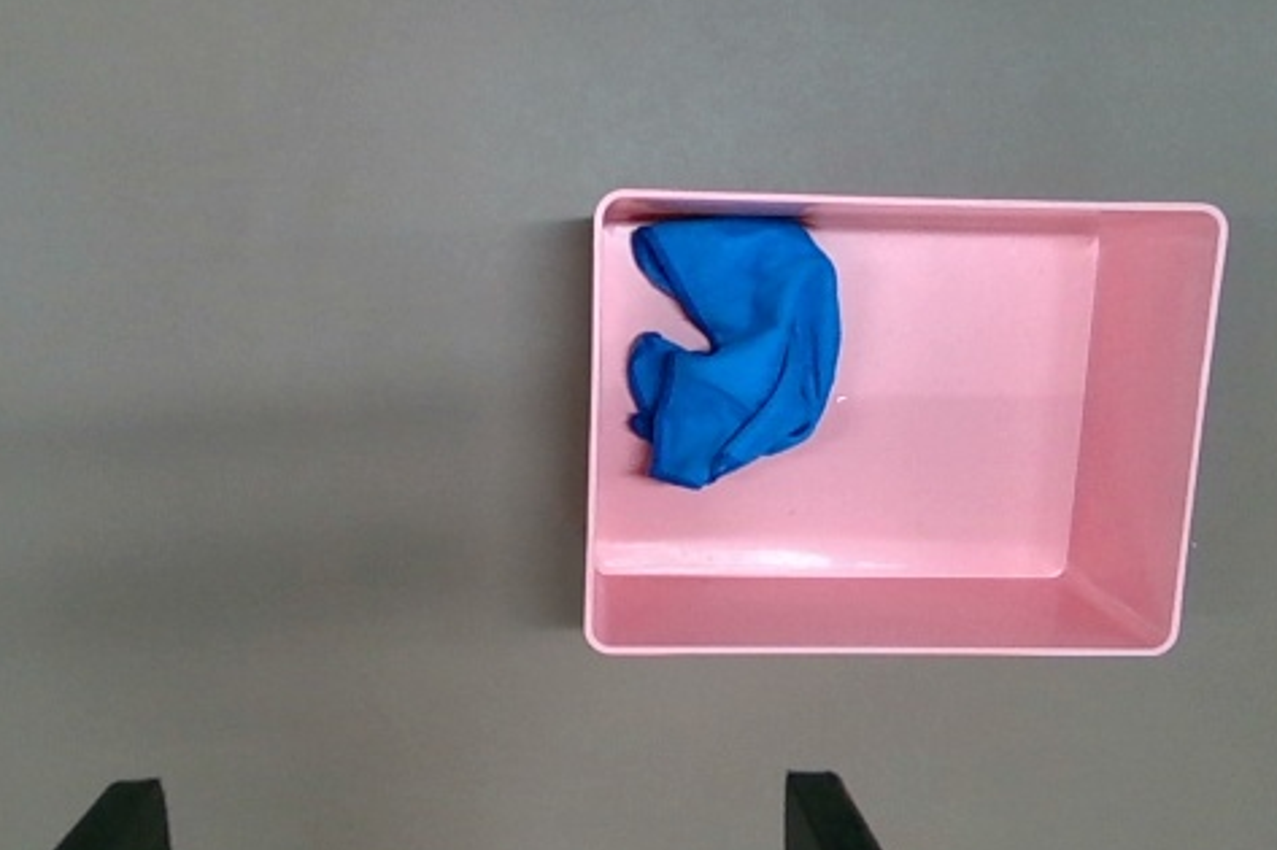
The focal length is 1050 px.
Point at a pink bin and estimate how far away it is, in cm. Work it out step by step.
Position in the image: (894, 616)
Opposite edges: (593, 421), (1201, 437)
Size in pixels = sqrt((1201 - 593)**2 + (437 - 421)**2) = 608 px
Actual size ~ 33.0 cm
Distance = focal length * actual size / size in pixels = 1050 * 33.0 / 608 = 57.0 cm
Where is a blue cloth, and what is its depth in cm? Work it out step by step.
Position in the image: (735, 379)
Opposite edges: (630, 352), (838, 352)
Size in pixels = 838 - 630 = 208 px
Actual size ~ 12.0 cm
Distance = focal length * actual size / size in pixels = 1050 * 12.0 / 208 = 60.6 cm
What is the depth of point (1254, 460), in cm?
64.7
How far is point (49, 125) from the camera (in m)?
0.601
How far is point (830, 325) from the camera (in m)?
0.593
